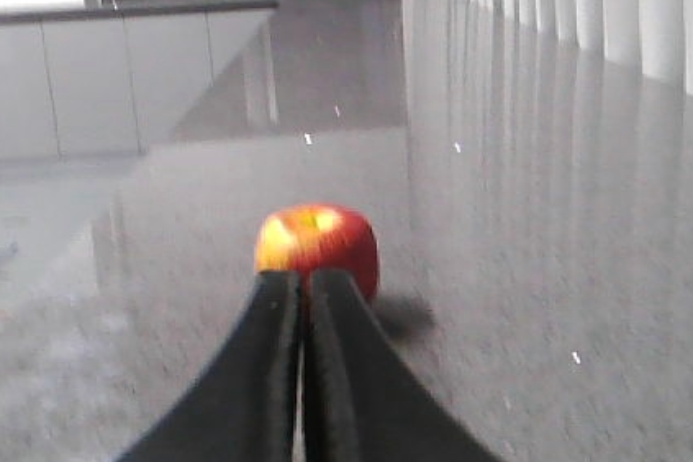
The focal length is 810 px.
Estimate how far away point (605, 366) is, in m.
0.404
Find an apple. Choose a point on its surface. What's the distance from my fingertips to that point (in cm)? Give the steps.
Where the fingertips would meet: pixel (305, 328), depth ~ 12.0 cm
Apple: pixel (320, 243), depth ~ 43.8 cm
Forward = object depth - fingertip depth = 43.8 - 12.0 = 31.8 cm
Right of the fingertips ~ 0.8 cm
Down from the fingertips ~ 3.3 cm
Distance = sqrt(forward**2 + right**2 + down**2) = sqrt(31.8**2 + 0.8**2 + 3.3**2) = 32.0 cm
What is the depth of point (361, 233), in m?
0.449
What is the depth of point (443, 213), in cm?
64.7
